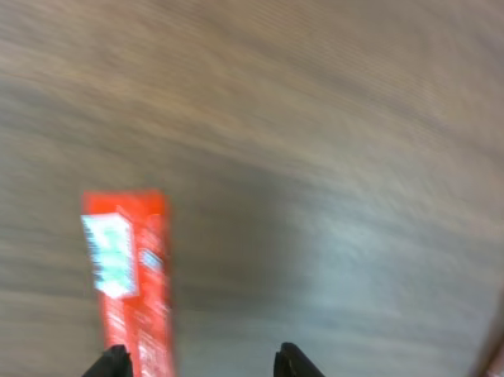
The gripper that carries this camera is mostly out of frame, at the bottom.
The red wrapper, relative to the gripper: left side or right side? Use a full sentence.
The side of the gripper that the red wrapper is on is the left.
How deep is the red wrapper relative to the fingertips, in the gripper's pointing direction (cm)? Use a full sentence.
The axial distance from the jaws to the red wrapper is 9.3 centimeters.
